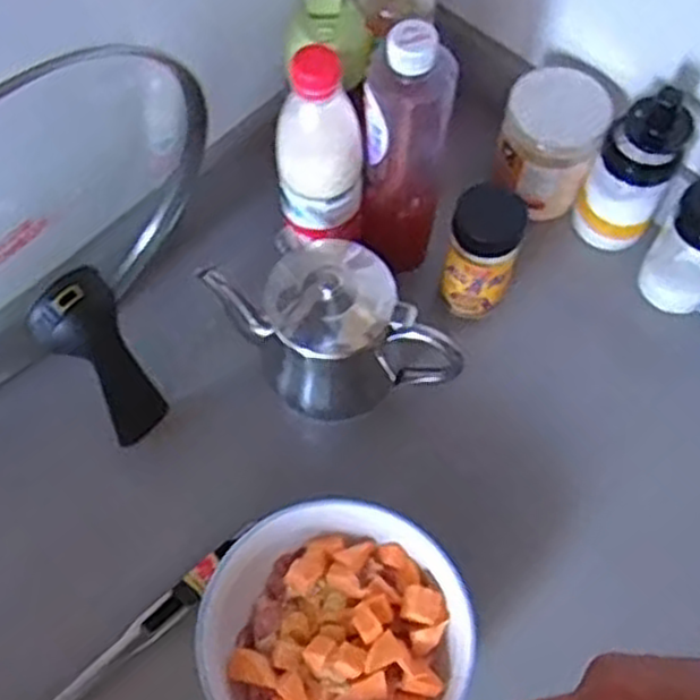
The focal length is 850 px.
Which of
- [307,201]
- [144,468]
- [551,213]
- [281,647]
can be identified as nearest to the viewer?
[281,647]

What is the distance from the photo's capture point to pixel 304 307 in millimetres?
606

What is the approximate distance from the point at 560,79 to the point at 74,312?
0.459 m

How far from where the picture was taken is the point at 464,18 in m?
0.820

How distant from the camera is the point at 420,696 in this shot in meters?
0.565

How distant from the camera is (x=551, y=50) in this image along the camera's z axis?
795mm

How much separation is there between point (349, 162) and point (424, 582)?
31.1cm

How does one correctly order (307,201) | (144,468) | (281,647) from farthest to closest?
(144,468) > (307,201) > (281,647)

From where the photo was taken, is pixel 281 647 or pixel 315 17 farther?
pixel 315 17

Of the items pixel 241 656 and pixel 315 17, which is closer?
pixel 241 656

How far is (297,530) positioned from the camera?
58.7 centimetres

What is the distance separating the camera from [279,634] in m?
0.577

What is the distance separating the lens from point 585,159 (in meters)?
0.734

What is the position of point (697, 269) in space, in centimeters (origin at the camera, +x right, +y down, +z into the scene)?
(29.1, -6.6, 73.1)

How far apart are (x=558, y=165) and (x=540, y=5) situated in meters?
0.149

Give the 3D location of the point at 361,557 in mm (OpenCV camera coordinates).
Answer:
(8, 150, 605)

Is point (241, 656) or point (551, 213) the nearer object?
point (241, 656)

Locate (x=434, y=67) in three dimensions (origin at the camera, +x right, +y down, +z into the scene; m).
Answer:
(0.057, -0.191, 0.603)

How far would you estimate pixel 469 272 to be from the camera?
69.6 cm

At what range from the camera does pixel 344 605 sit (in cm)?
59.2

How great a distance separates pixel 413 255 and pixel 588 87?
207mm

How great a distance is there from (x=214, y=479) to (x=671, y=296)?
47.8 centimetres

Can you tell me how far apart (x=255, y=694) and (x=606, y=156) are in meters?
0.497
